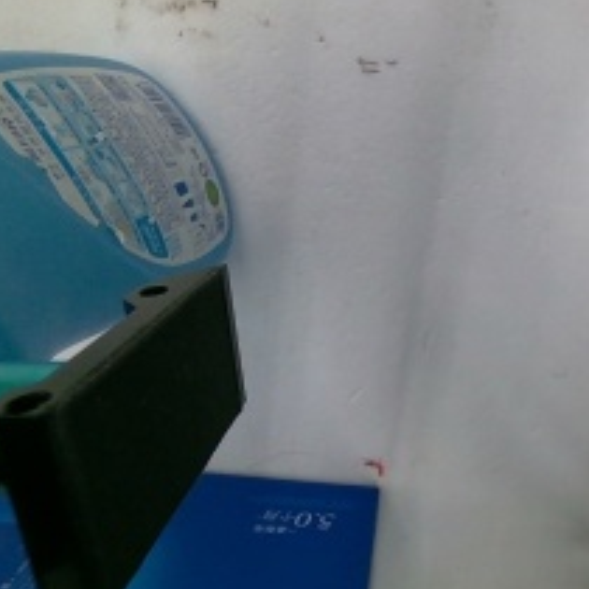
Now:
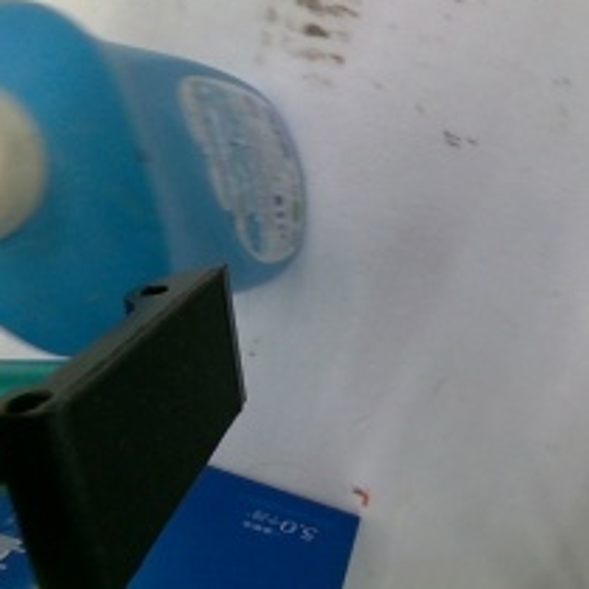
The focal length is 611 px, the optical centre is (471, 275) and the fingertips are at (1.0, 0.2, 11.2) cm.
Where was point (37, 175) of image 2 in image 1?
out of view
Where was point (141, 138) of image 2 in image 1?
out of view
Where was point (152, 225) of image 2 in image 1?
out of view
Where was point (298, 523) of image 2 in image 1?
[313, 512]
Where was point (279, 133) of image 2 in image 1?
[165, 108]
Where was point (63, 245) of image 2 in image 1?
out of view
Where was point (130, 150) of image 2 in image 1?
out of view
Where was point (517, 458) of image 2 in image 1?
[527, 394]
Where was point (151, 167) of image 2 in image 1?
out of view
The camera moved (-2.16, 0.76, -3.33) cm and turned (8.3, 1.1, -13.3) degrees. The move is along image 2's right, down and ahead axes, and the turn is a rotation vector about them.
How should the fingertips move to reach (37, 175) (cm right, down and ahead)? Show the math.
In image 1: out of view, so can't triangulate
Estimated depth ≈ 11.9 cm
Right of the camera = (x − centre x) × depth / focal length = (37 − 471) × 11.9 / 611 = -8.5 cm
Down from the camera = (y − centre y) × depth / focal length = (175 − 275) × 11.9 / 611 = -1.9 cm
Offset = (right, down, depth) − fingertips = (-8.5, -1.9, 11.9) − (1.0, 0.2, 11.2) = (-9.5, -2.1, 0.7) cm
Would the fingertips close on that exact spot? no
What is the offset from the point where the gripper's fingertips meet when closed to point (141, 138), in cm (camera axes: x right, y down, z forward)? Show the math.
In image 1: out of view, so can't triangulate
Estimated depth ≈ 14.1 cm
Right of the camera = (x − centre x) × depth / focal length = (141 − 471) × 14.1 / 611 = -7.6 cm
Down from the camera = (y − centre y) × depth / focal length = (138 − 275) × 14.1 / 611 = -3.2 cm
Offset = (right, down, depth) − fingertips = (-7.6, -3.2, 14.1) − (1.0, 0.2, 11.2) = (-8.6, -3.4, 2.9) cm
Would the fingertips close on that exact spot? no
